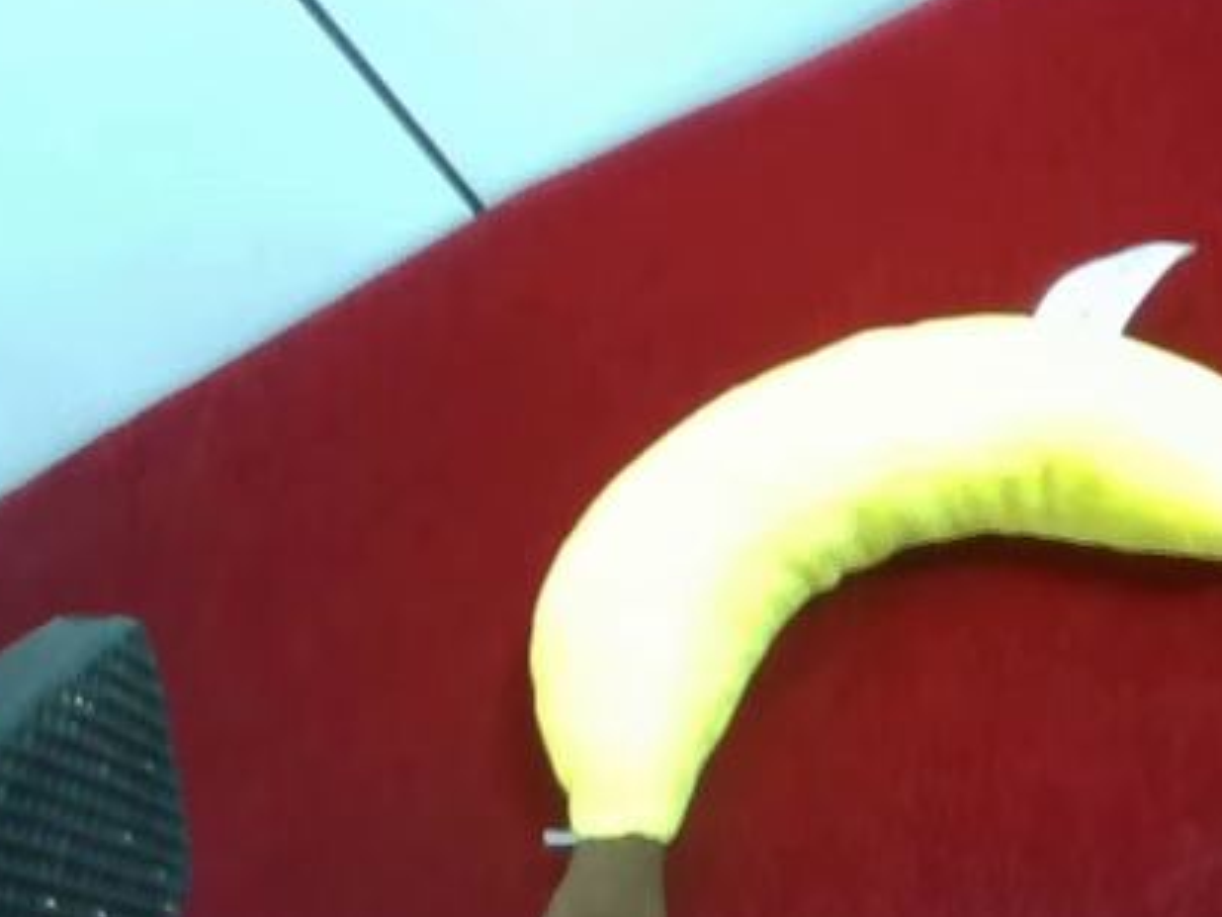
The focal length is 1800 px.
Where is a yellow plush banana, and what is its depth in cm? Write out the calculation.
Position in the image: (888, 473)
Endpoints: (548, 760), (1177, 356)
Size in the image = sqrt((1177 - 548)**2 + (760 - 356)**2) = 748 px
Actual size ~ 15.4 cm
Distance = focal length * actual size / size in the image = 1800 * 15.4 / 748 = 37.1 cm
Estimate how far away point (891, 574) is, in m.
0.404
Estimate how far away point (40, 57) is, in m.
0.442
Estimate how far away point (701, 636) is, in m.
0.372
